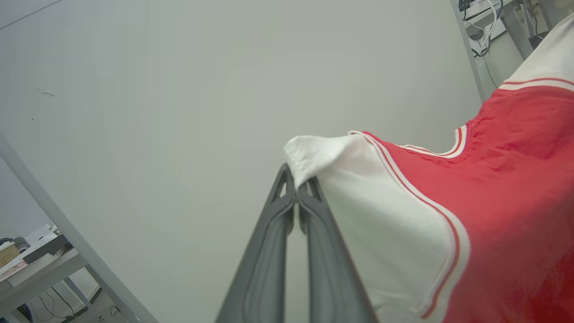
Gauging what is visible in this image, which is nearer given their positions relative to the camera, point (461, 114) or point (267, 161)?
point (267, 161)

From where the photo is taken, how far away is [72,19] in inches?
15.99

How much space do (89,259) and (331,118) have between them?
65.6 centimetres

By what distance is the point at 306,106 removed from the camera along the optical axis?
54.7 cm

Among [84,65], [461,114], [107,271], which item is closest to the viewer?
[84,65]

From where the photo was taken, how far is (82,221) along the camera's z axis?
17.90 inches

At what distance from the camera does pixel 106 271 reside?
0.48m

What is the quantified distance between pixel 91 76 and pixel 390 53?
2.326ft

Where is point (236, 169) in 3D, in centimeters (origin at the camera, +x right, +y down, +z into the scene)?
(-11.7, 3.5, 52.2)

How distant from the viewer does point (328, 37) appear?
1.775 feet

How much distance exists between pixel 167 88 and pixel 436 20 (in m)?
0.73

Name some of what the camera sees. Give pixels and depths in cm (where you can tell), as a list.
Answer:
- pale wall (179, 111): 47.7 cm
- white sleeve (372, 216)

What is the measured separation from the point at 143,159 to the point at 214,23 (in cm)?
33.7

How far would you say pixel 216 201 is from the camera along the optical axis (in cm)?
52.0

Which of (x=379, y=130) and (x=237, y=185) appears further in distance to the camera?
(x=379, y=130)

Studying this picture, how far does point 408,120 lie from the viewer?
2.043 ft

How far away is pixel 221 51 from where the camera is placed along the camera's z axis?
48.5cm

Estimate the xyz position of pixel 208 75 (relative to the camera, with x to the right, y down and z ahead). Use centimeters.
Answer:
(-17.2, -17.7, 48.4)
